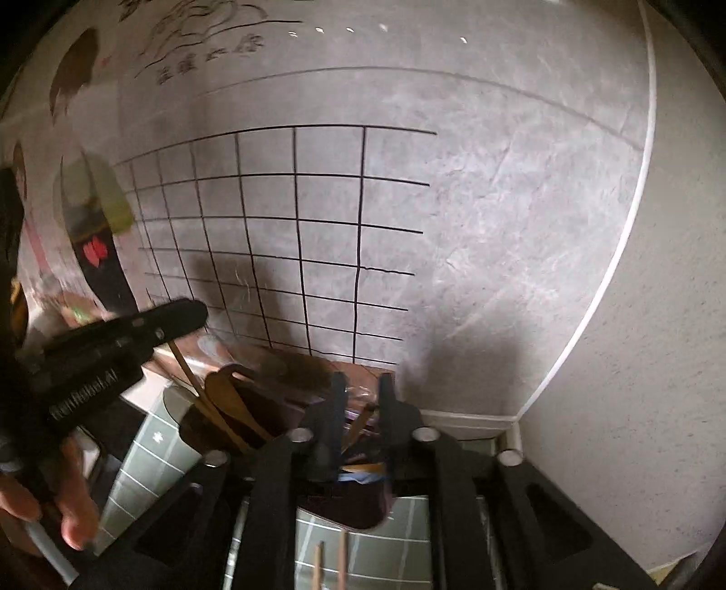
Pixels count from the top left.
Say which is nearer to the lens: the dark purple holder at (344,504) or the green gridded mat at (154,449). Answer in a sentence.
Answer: Weighing the dark purple holder at (344,504) against the green gridded mat at (154,449) for camera distance, the nearer is the dark purple holder.
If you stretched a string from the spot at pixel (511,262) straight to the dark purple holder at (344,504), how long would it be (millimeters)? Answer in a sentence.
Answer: As the crow flies, the spot at pixel (511,262) to the dark purple holder at (344,504) is 205 millimeters.
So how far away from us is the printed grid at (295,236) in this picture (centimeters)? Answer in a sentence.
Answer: The range from the camera to the printed grid at (295,236) is 18 centimeters.
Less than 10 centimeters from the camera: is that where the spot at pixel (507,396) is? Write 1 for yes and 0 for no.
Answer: 0
